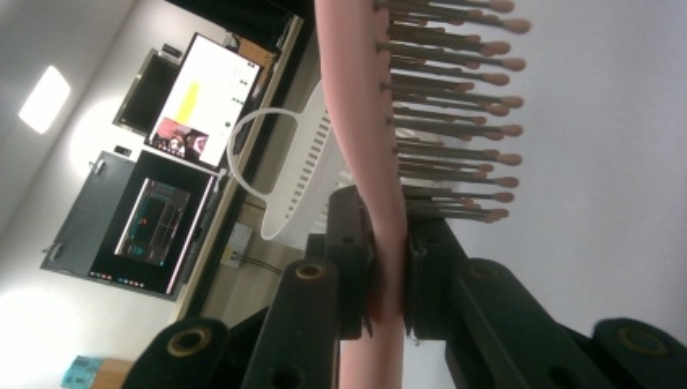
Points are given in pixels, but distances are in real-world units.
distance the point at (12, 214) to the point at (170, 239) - 117 inches
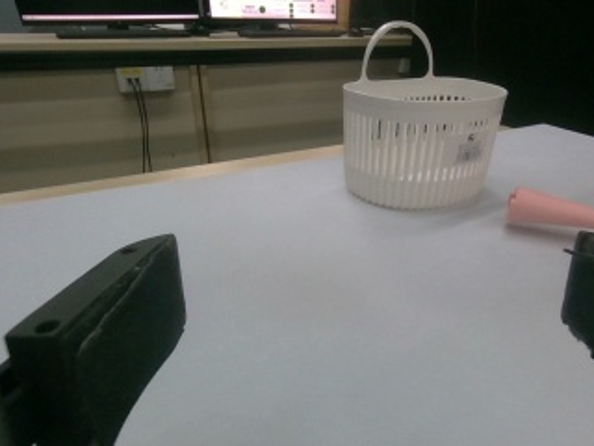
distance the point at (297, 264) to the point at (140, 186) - 8 inches
